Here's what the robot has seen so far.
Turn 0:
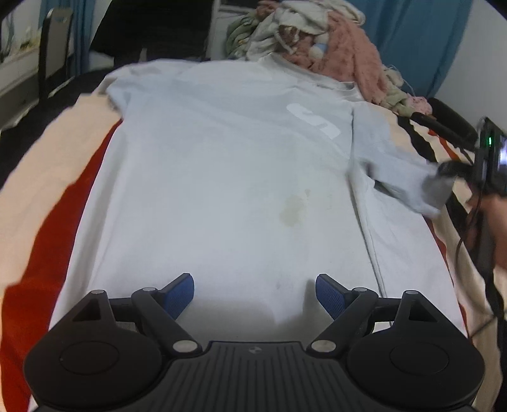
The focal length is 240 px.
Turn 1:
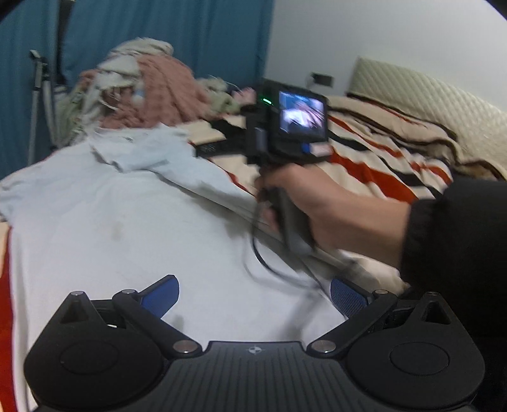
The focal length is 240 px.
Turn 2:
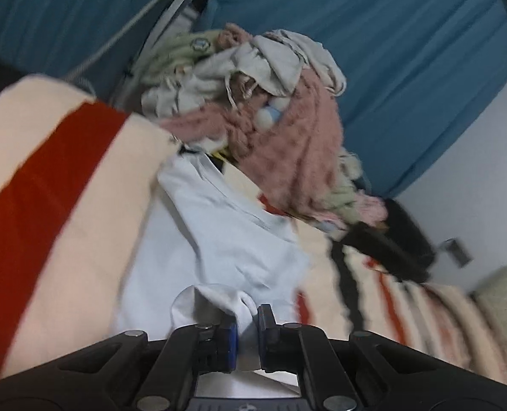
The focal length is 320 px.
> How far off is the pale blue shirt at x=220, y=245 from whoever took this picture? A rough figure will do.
422 mm
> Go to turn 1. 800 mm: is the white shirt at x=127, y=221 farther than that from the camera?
no
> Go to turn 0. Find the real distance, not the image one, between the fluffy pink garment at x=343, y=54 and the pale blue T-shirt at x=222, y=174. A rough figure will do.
1045 mm
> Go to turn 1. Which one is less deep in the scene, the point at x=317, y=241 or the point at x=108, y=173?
the point at x=317, y=241
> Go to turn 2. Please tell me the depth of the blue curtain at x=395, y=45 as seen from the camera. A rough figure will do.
1505 mm
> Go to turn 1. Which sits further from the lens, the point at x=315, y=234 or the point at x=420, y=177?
the point at x=420, y=177
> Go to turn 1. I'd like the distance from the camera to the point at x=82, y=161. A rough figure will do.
448 mm
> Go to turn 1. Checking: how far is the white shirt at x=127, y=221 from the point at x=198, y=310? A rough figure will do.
179 mm
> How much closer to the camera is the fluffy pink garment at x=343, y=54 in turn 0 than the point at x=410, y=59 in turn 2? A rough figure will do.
673 mm
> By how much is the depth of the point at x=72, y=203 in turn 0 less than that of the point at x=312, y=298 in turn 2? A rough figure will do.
409 mm
